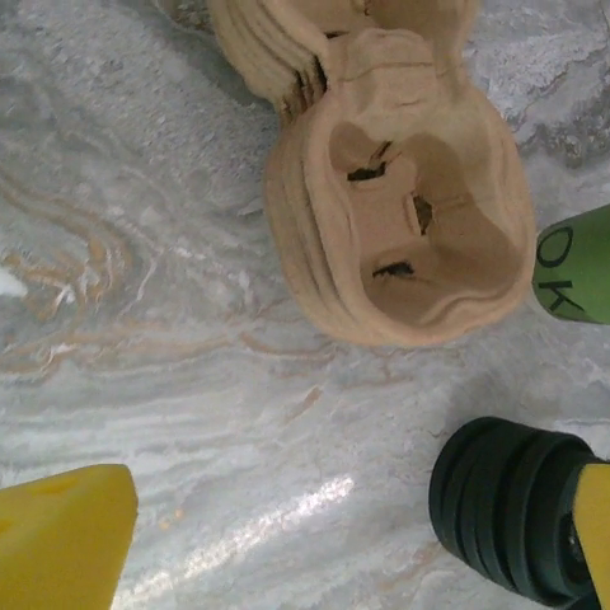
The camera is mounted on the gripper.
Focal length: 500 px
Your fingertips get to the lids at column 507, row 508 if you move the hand 3.1in right, 5.1in down and 4.5in forward.
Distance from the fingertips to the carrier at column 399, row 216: 6.6in.
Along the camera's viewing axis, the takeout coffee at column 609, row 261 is 10.4in out.
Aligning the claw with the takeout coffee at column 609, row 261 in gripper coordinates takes 5.4in right and 0.8in down.
